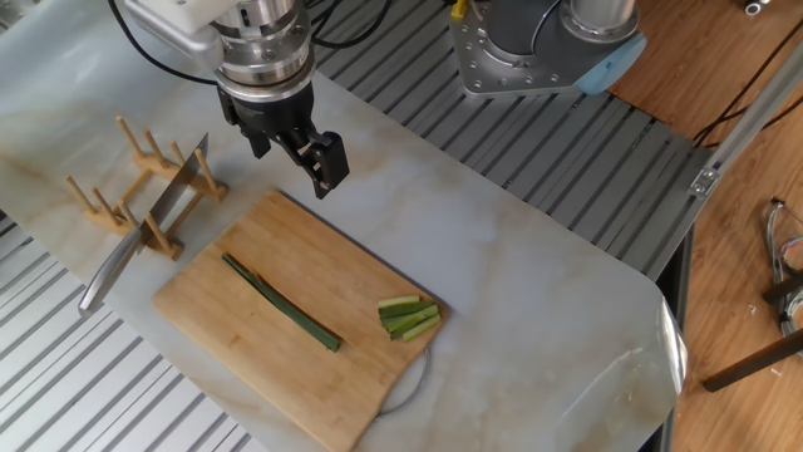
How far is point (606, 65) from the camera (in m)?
0.850
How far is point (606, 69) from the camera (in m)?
0.852
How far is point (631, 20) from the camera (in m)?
0.819
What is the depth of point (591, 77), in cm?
87.0
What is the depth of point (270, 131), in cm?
57.9
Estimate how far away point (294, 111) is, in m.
0.522
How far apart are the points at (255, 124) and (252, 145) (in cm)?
11.3
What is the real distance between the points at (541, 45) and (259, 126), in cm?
55.7
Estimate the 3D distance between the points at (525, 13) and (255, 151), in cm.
51.3
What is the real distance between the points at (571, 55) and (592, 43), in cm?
4.5
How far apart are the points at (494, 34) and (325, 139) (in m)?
0.559
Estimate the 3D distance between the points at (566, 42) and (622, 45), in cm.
8.0
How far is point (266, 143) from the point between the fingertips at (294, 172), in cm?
4.6
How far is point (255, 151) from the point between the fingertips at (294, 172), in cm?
4.9
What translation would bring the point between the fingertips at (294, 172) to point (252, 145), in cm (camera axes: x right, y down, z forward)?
-4.3, -2.9, -1.3
